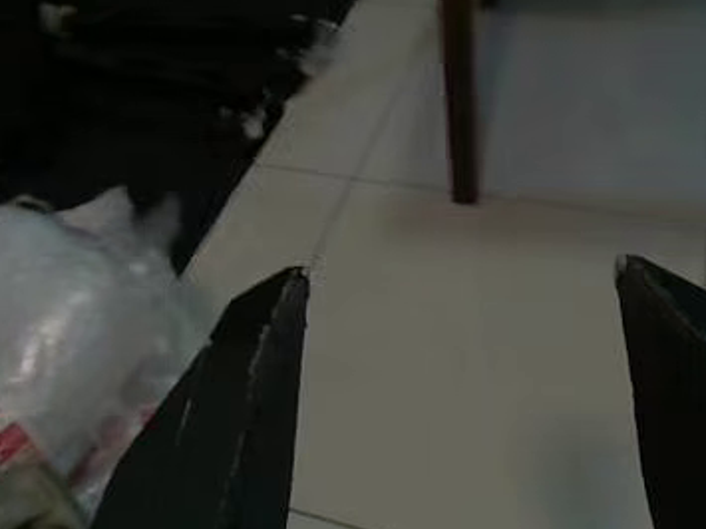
- Could you check which is nearer to the camera, point 201,227 or point 535,512?
1. point 535,512 2. point 201,227
- 1.
- Which is closer to where the photo was taken from, point 66,335 or point 699,307?
1. point 699,307 2. point 66,335
- 1.
- what's the gap in depth from point 150,466 to point 249,195
1. 238 cm 2. 113 cm 3. 499 cm
- 2.
- Guess how far point 394,191 is from the lens.
1. 74 cm 2. 29 cm 3. 118 cm 4. 47 cm
- 3.
- distance point 535,512 and point 699,307
1. 45 cm 2. 83 cm
- 2.
